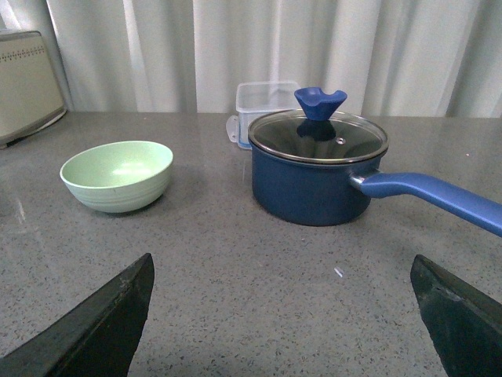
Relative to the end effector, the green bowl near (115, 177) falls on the left.
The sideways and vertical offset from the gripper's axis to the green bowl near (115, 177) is 0.196 m to the left and 0.127 m down.
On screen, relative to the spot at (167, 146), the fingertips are lower.
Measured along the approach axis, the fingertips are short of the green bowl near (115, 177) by 0.305 m.
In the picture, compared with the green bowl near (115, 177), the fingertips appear lower.
